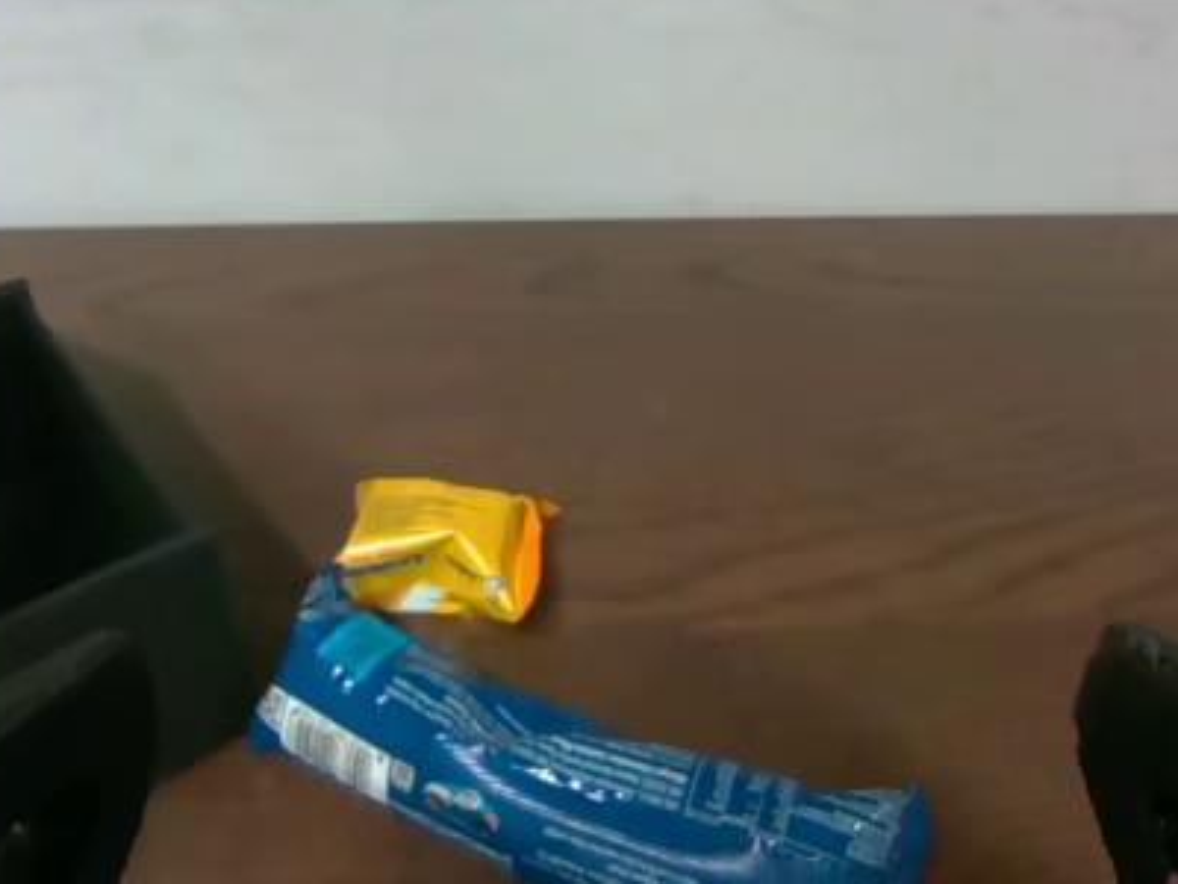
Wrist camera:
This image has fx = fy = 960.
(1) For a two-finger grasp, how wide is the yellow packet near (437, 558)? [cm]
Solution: I'd put it at 4.1 cm.
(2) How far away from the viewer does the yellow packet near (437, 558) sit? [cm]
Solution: The depth is 30.8 cm.
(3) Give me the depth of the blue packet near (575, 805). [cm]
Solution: Depth: 22.2 cm.
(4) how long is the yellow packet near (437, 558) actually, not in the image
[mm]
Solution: Estimated 61 mm.
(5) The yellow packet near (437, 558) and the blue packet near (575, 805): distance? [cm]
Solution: 10.6 cm
